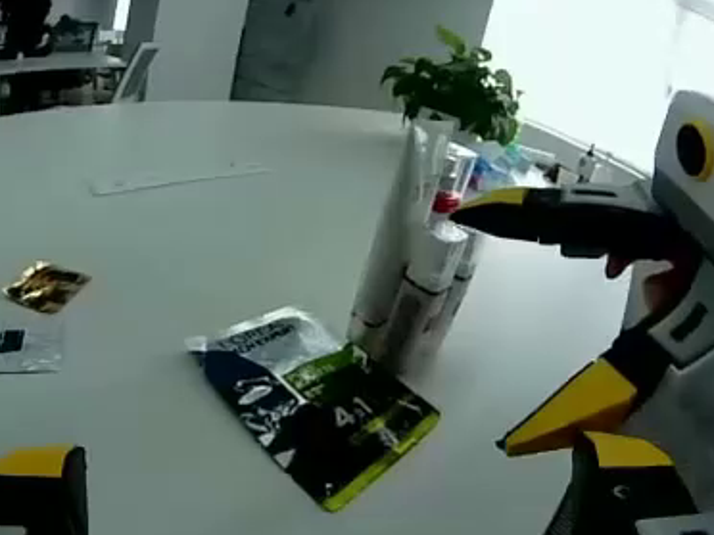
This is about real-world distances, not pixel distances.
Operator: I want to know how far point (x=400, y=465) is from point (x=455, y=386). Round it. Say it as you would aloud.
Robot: ten centimetres
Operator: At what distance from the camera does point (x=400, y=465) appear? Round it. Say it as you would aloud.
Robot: twenty-four centimetres
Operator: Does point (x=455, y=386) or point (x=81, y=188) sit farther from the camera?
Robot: point (x=81, y=188)
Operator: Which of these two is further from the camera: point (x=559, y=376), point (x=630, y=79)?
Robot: point (x=630, y=79)
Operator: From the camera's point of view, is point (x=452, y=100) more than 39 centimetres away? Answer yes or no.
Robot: yes
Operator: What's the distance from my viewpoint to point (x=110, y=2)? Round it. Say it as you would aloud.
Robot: three hundred ninety-two centimetres
